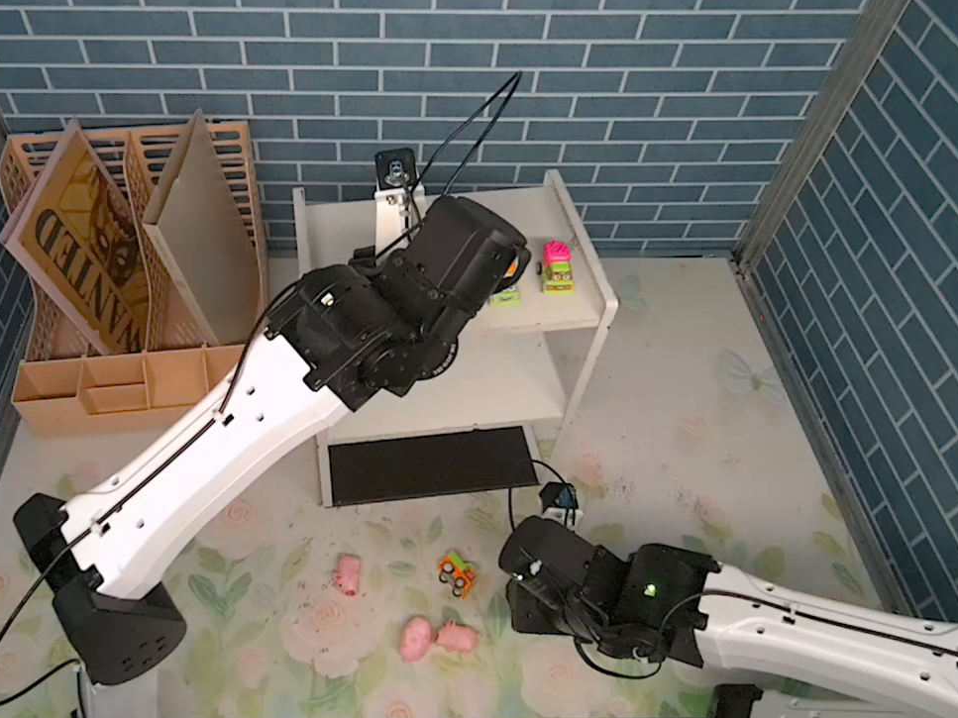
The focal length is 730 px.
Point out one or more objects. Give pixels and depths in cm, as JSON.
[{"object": "wanted poster book", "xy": [76, 227], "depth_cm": 94.5}]
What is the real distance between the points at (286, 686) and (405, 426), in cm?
31.8
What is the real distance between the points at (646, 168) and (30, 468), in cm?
100.4
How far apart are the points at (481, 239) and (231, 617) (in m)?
0.61
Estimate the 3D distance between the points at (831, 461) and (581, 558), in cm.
64.5
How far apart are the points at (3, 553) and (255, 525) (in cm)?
31.4
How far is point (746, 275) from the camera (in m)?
1.28
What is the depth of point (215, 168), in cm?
105.7
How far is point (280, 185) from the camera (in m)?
1.16
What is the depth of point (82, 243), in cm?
95.7
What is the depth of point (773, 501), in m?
0.96
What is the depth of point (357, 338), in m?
0.44
